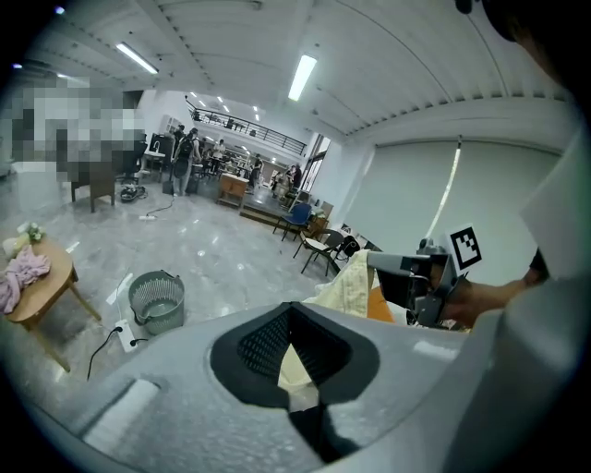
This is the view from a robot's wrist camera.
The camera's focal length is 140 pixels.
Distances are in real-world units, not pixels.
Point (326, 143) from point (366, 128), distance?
It comes to 2.23 meters.
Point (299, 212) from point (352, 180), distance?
It comes to 1.30 meters.
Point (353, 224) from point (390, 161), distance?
It comes to 1.36 meters.
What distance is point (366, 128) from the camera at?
It's 2.41 meters away.
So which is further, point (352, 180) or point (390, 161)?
Point (352, 180) is the farther one.
